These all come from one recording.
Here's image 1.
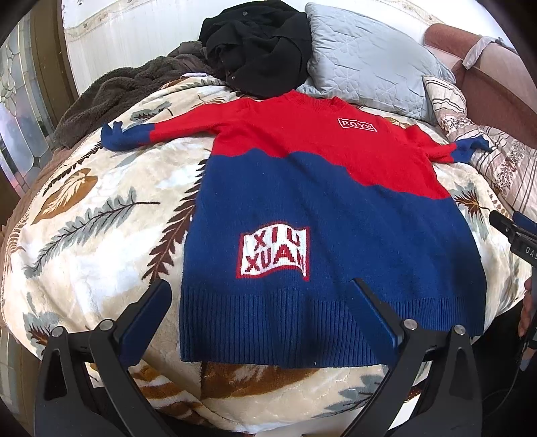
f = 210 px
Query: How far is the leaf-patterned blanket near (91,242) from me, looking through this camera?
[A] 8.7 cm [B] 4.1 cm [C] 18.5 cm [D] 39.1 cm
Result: C
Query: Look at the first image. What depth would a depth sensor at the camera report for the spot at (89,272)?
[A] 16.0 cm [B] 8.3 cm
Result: A
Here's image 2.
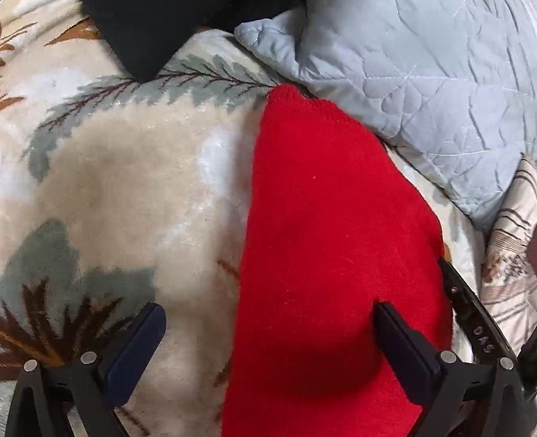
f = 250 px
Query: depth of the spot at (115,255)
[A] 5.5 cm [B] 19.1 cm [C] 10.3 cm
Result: C
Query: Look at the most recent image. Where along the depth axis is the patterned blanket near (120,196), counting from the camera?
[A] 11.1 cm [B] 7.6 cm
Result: A
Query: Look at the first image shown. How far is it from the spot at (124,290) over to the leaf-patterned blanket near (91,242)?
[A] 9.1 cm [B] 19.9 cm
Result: A
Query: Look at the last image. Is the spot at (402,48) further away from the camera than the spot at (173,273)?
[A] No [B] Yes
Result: B
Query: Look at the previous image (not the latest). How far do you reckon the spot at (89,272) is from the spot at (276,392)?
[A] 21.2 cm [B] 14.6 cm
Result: A
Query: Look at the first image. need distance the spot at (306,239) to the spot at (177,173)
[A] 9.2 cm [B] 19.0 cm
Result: B
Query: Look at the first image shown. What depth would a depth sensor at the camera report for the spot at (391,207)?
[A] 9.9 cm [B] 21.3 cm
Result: B
